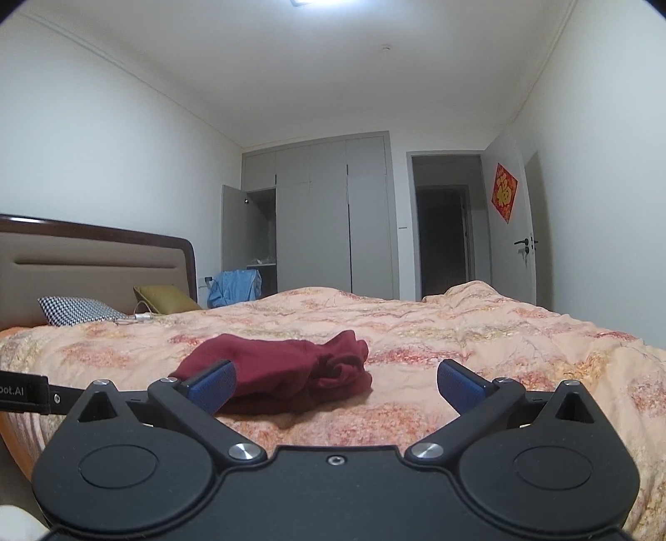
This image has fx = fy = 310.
Point column 429, row 260 appears at a camera distance of 442 cm.
The 3D distance between point column 396, row 195 and point column 429, row 260 comes to 159 cm.
Between point column 496, row 219 and point column 440, row 254, the nearer to the camera turns out to be point column 496, row 219.
Point column 504, row 106 lies at roughly 262 cm from the camera.
The distance from the camera to point column 539, row 300 is 256 cm.
